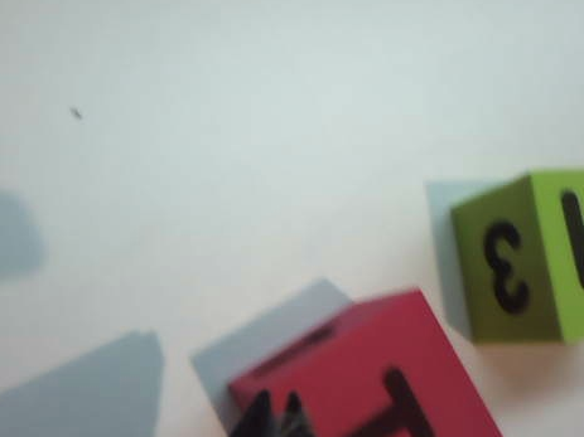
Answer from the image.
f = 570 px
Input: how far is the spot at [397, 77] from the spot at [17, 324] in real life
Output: Approx. 0.16 m.
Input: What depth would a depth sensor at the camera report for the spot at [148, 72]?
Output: Approx. 0.20 m.
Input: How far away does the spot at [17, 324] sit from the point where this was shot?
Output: Approx. 0.17 m.
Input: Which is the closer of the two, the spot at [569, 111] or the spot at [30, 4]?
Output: The spot at [30, 4].
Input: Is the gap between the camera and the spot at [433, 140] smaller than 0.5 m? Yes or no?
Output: Yes.
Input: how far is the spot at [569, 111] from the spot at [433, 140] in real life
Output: Approx. 0.07 m.
